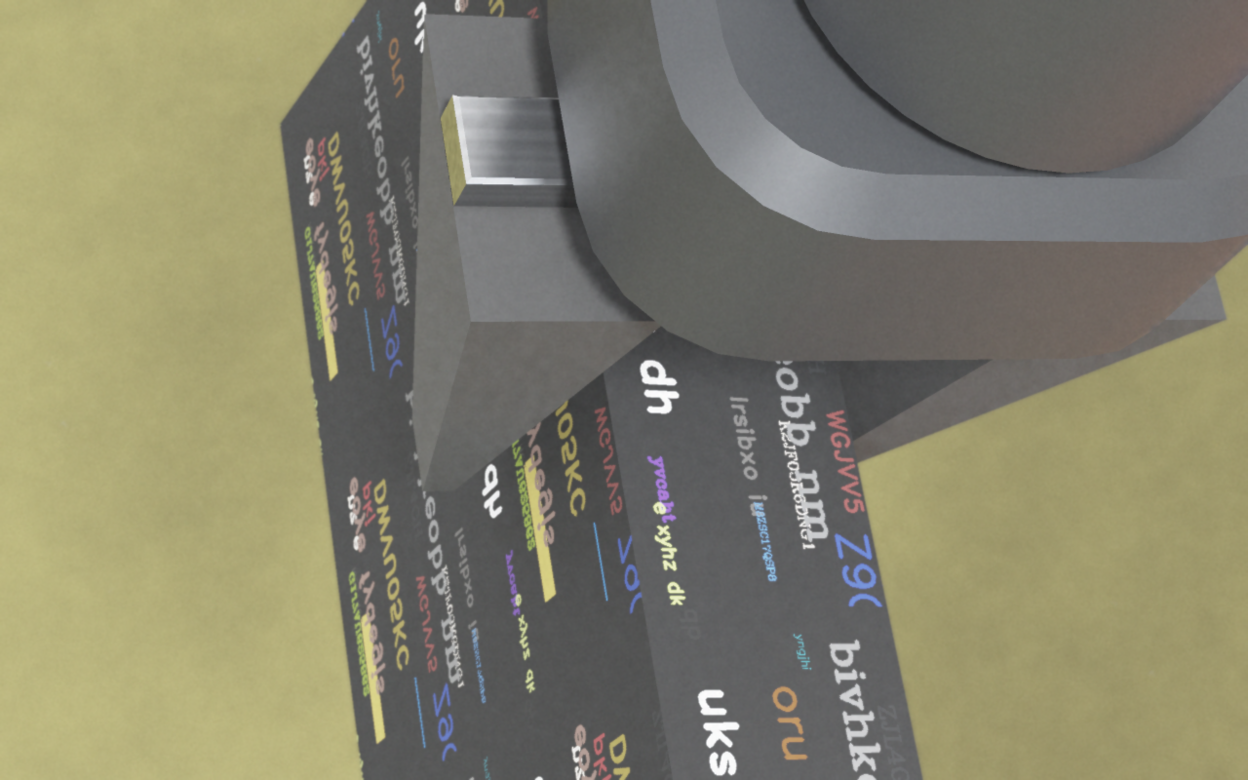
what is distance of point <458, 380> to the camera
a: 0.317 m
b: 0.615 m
a
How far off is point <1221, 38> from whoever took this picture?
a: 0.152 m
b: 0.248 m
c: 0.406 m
b
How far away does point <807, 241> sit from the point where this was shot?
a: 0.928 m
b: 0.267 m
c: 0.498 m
b
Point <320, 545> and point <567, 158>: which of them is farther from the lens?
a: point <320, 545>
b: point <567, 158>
a
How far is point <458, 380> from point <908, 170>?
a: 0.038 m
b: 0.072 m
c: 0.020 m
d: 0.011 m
b
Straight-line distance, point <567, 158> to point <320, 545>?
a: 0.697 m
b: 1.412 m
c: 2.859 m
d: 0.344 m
b
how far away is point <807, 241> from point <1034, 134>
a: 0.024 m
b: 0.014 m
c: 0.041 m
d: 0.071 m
a
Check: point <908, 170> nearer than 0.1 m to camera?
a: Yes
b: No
b
